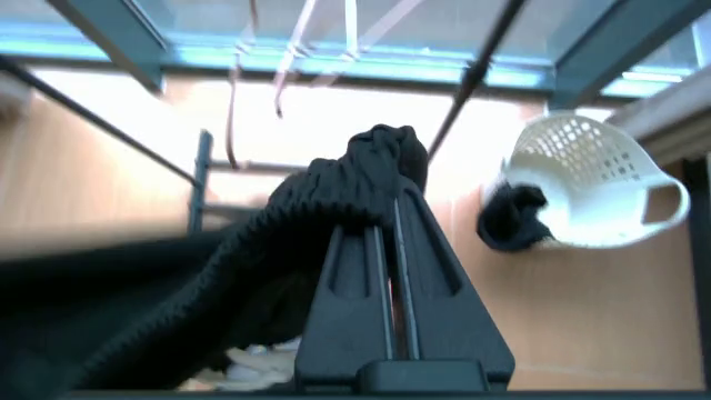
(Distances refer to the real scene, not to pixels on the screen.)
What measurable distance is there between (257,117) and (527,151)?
998mm

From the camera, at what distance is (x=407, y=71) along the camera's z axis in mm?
1361

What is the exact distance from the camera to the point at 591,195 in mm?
1179

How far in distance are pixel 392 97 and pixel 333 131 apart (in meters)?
0.27

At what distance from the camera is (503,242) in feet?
3.19

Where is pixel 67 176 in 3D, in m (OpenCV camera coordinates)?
(-1.097, -0.098, 1.359)

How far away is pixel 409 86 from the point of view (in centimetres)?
139.3

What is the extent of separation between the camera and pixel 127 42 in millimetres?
1185

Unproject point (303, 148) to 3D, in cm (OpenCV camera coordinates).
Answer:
(-18.5, -20.0, 135.1)

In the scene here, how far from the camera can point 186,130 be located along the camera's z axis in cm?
137.2

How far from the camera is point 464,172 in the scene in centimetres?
132.5

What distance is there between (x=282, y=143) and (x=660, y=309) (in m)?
1.45

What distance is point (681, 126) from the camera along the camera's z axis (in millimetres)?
1010

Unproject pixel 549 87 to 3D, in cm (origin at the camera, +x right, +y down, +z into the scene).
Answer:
(73.4, -42.8, 133.1)

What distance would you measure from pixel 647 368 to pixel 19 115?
2.50 metres

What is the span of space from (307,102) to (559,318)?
119.0 cm

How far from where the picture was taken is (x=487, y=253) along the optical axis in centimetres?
125.7

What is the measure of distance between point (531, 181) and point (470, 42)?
1.801 ft
